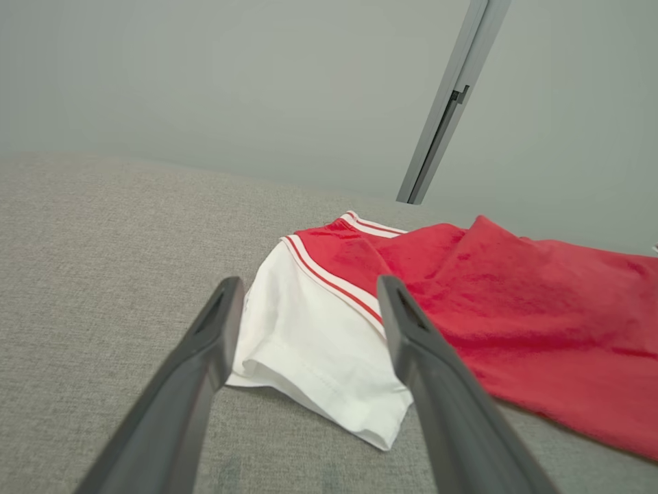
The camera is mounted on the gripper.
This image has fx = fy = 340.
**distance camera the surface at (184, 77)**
About 60.4 cm.

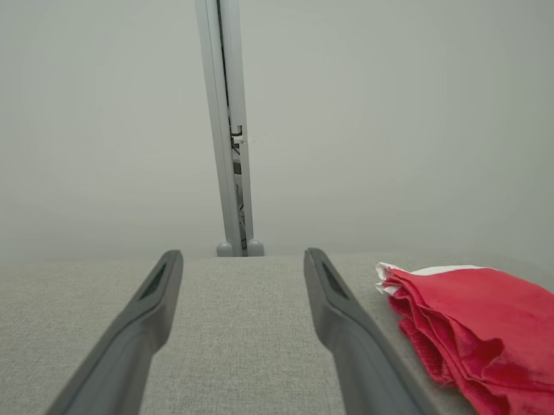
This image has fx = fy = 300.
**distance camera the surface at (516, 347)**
About 19.8 cm.

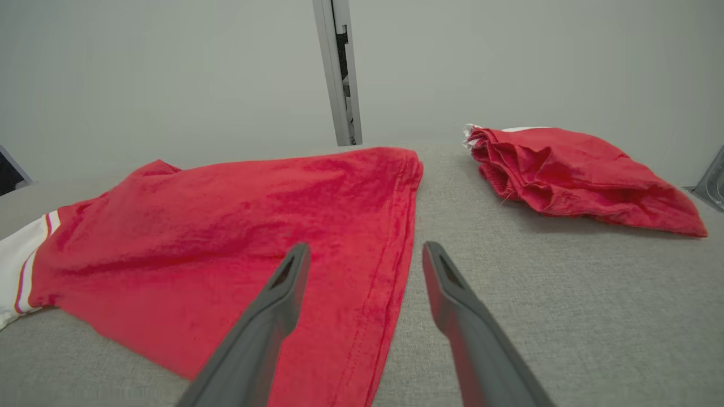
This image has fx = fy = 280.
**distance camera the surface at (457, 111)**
About 67.4 cm.

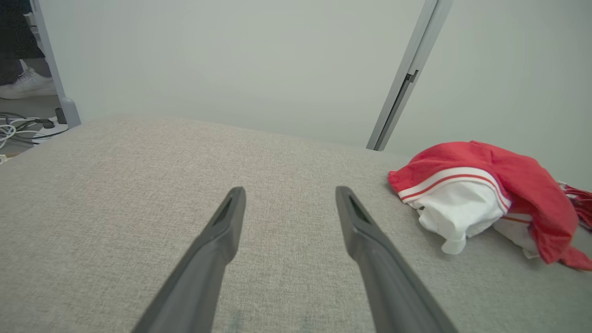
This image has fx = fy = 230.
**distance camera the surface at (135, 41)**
About 60.3 cm.

